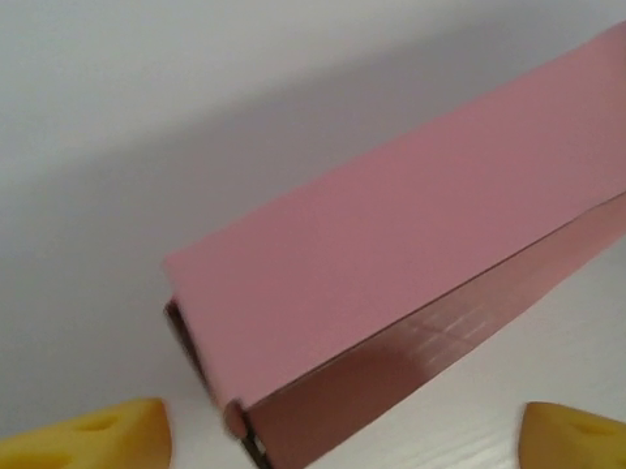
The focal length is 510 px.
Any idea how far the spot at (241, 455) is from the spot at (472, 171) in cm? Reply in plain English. The 3D distance between the spot at (241, 455) and the spot at (472, 171) comes to 12.5 cm.
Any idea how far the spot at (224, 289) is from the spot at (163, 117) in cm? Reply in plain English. The 3D distance between the spot at (224, 289) and the spot at (163, 117) comes to 11.5 cm.
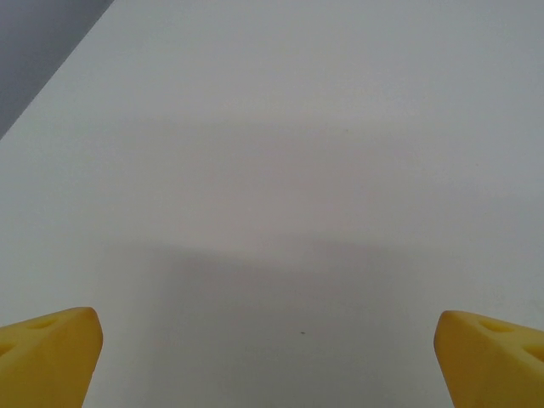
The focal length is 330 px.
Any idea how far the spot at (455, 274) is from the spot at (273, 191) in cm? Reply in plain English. The 3D distance between the spot at (455, 274) and the spot at (273, 191) comes to 10.0 cm.
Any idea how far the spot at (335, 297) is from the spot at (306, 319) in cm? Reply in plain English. The 3D distance between the spot at (335, 297) and the spot at (306, 319) comes to 1.7 cm.
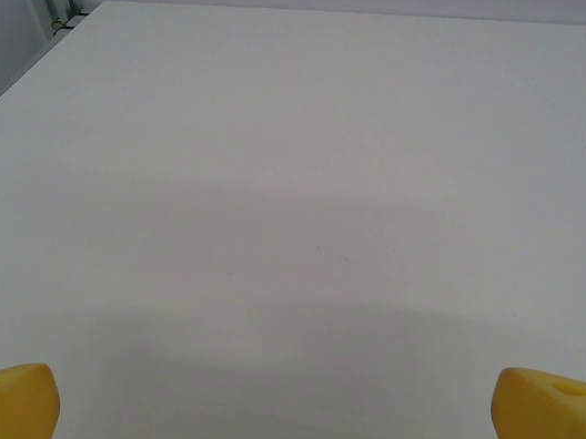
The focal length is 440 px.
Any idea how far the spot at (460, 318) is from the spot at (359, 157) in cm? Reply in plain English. The 3D distance between the spot at (460, 318) and the spot at (359, 157) comes to 10.9 cm.
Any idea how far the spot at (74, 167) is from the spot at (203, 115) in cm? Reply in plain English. The 3D distance between the spot at (74, 167) and the spot at (203, 115) comes to 8.5 cm.
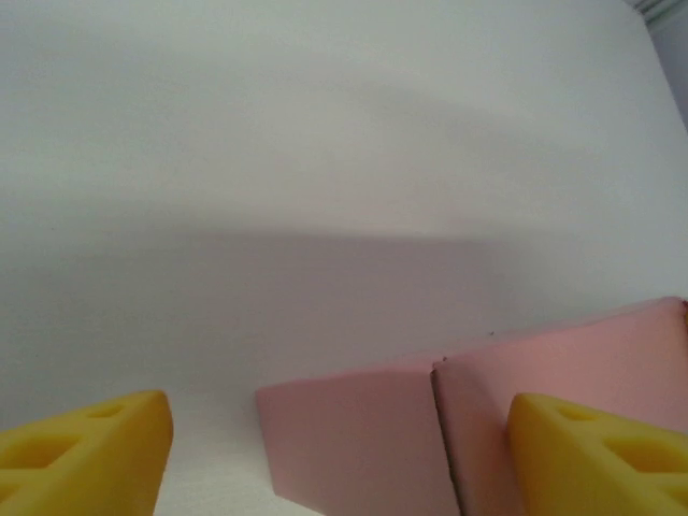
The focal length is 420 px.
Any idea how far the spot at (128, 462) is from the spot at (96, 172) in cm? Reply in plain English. The 3D distance between the spot at (128, 462) and the spot at (96, 172) comes to 12.1 cm.
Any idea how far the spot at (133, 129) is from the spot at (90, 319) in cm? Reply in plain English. The 3D distance between the spot at (133, 129) and the spot at (90, 319) comes to 7.9 cm.
